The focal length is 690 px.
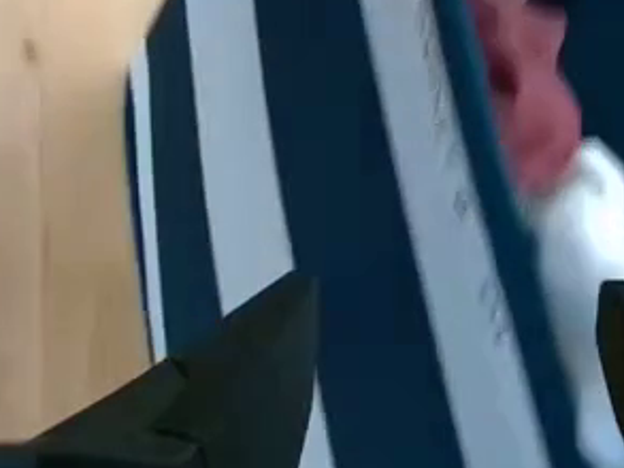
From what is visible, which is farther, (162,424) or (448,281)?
(448,281)

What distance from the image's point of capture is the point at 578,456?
0.150 metres

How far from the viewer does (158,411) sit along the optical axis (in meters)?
0.065

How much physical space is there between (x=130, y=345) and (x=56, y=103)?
5.27 inches

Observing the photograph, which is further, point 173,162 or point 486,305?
point 173,162

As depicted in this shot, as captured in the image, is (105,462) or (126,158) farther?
(126,158)

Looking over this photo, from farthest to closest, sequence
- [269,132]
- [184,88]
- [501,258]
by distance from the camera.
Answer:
[184,88] → [269,132] → [501,258]

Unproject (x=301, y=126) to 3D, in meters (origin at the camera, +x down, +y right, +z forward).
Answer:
(-0.038, -0.003, 0.240)

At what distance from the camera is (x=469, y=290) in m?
0.175

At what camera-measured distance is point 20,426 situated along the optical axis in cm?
31.7

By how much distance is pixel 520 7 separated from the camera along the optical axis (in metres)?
0.306

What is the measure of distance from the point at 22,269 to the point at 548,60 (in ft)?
0.867

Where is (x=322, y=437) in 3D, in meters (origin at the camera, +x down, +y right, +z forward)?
(0.067, 0.004, 0.235)

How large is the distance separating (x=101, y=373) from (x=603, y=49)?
32.9 cm

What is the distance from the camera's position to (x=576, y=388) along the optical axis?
153 mm

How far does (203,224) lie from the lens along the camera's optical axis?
0.311 m

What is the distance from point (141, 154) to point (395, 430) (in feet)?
0.752

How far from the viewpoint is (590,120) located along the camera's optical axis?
15.80 inches

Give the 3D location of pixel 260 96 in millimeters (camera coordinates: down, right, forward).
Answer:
(-52, -19, 264)

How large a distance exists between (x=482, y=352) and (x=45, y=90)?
292 mm

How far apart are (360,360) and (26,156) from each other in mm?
226

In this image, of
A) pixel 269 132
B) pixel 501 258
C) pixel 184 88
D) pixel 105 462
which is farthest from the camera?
pixel 184 88

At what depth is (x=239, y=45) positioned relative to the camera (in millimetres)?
279
